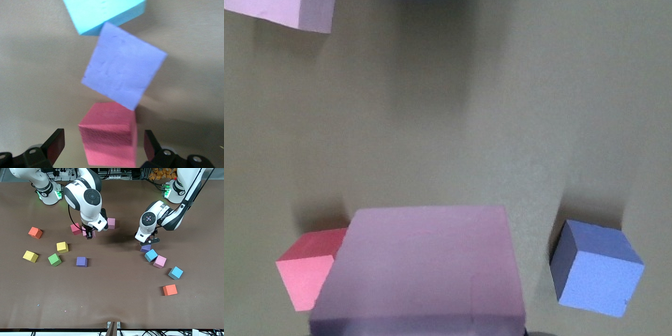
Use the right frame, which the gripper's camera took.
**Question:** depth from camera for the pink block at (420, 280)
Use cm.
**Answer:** 12.2 centimetres

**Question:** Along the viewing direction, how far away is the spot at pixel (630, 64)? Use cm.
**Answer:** 30.8 centimetres

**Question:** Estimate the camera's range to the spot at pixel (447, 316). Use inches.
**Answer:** 4.3 inches

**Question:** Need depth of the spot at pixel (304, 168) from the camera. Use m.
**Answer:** 0.375 metres

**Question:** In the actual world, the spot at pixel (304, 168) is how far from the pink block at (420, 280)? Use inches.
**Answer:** 11.4 inches

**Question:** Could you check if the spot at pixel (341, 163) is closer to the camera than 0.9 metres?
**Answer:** yes

